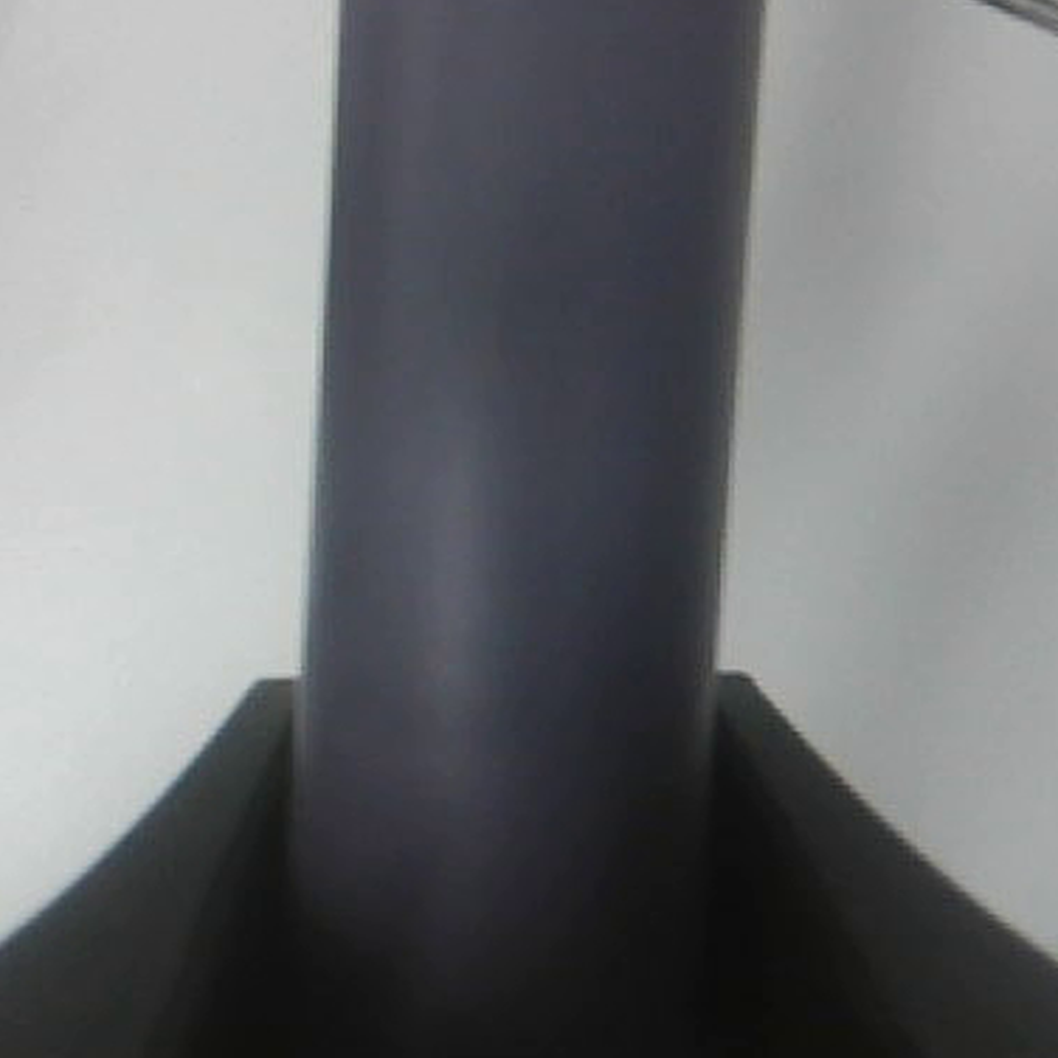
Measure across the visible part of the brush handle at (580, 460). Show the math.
Physical size ≈ 2.9 cm
Endpoints: (320, 445), (727, 470)
Size in the image = sqrt((727 - 320)^2 + (470 - 445)^2) = 408 px
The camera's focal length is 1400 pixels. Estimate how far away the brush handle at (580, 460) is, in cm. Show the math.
Depth = focal length * physical size / size in the image = 1400 * 2.9 / 408 = 10.0 cm
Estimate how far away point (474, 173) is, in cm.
9.4
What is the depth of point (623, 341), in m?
0.095
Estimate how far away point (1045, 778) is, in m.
0.363
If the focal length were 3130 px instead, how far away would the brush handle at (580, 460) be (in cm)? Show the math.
Depth = focal length * physical size / size in the image = 3130 * 2.9 / 408 = 22.2 cm
